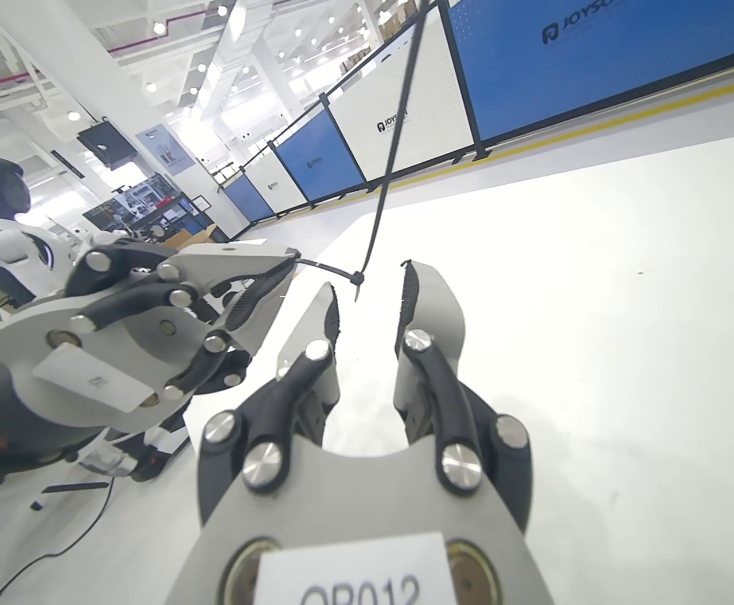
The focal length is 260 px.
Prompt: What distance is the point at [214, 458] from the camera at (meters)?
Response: approximately 0.062 metres

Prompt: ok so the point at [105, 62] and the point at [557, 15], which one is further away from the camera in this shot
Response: the point at [105, 62]

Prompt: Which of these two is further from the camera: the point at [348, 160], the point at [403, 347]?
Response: the point at [348, 160]

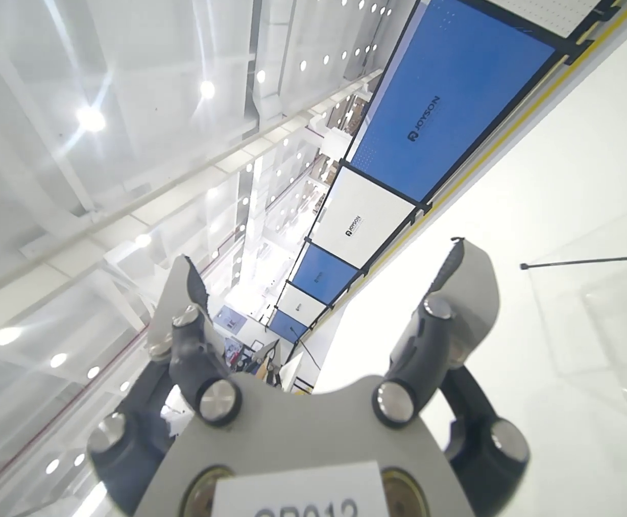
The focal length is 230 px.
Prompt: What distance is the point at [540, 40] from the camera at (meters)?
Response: approximately 1.056 metres

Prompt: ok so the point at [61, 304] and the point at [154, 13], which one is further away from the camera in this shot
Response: the point at [61, 304]

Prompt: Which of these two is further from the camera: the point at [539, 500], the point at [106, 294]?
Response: the point at [106, 294]

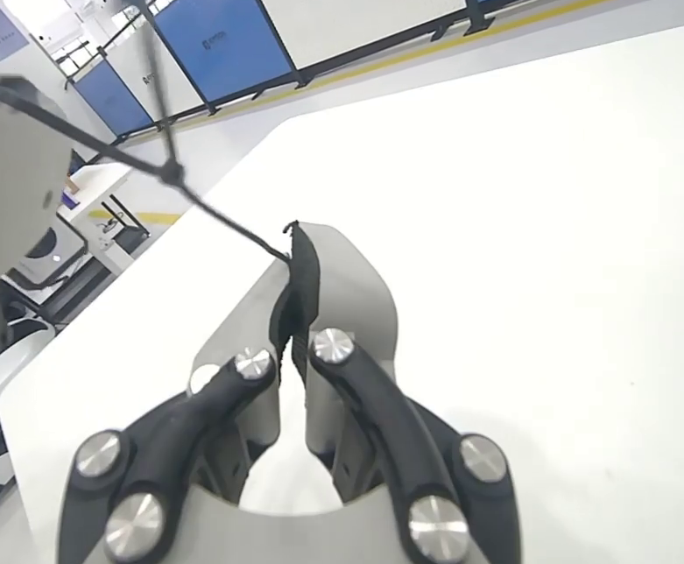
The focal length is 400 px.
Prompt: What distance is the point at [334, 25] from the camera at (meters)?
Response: approximately 2.146 metres

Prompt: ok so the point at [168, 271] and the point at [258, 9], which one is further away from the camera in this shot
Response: the point at [258, 9]

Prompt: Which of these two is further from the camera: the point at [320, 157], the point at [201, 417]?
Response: the point at [320, 157]

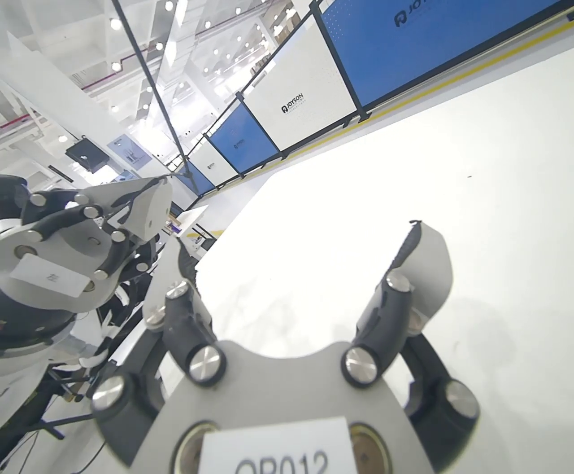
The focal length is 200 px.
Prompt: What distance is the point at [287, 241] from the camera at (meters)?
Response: approximately 0.364 metres

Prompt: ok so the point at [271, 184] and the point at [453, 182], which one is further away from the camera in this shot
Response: the point at [271, 184]

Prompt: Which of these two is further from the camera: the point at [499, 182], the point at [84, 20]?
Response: the point at [84, 20]

